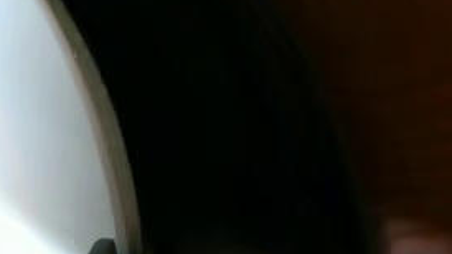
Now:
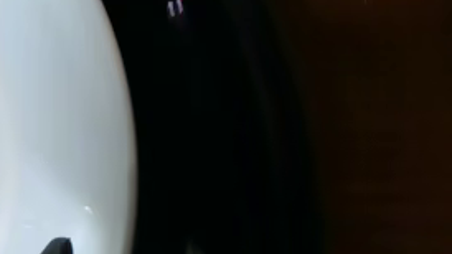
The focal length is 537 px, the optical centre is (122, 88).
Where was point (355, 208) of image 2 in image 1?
[377, 108]
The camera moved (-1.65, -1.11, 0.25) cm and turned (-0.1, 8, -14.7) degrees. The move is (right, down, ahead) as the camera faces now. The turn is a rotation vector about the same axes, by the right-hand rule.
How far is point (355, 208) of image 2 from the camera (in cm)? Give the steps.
In image 1: (377, 108)
Lens distortion: small
With the camera's turn undone = (377, 108) rotated by (0.1, -8, 14.7) degrees = (279, 158)
Disparity in x = 279 − 355 = -76 px
Pixels from centre = 279 − 122 = 157 px
Depth = (focal length × move right − pixels from centre × move ahead) ÷ disparity = (537 × (-1.65) − 157 × 0.25) ÷ (-76) = (-886.05 − 39.25) ÷ (-76) = -925.3 ÷ (-76) = 12.2 cm
